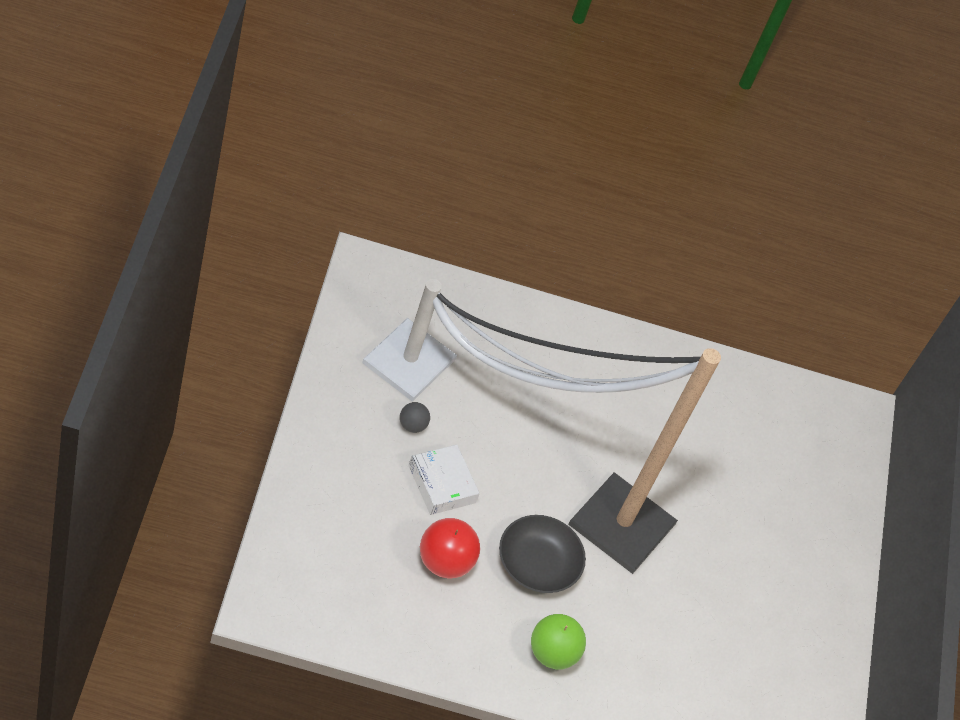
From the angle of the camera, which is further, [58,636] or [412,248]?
[412,248]

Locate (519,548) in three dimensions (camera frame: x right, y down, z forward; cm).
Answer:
(5.4, 25.6, 279.1)

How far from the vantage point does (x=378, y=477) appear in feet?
9.225

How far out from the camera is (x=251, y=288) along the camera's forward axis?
12.424 feet

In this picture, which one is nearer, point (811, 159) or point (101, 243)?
point (101, 243)

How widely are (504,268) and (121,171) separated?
2.450 feet

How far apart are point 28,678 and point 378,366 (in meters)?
0.842

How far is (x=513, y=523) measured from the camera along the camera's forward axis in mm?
2787

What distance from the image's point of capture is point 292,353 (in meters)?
3.724

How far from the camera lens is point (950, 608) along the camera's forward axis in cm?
256.1

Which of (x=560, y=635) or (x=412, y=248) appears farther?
(x=412, y=248)

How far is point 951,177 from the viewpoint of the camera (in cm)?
433.2

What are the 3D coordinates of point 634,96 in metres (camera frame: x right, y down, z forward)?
(0.321, -0.547, 4.270)

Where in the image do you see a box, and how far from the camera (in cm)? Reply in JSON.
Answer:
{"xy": [443, 479], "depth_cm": 280.0}

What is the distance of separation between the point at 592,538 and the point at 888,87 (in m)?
1.971

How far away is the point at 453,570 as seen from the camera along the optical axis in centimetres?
270.0

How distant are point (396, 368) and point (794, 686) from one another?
0.702m

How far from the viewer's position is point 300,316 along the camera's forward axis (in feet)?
12.384
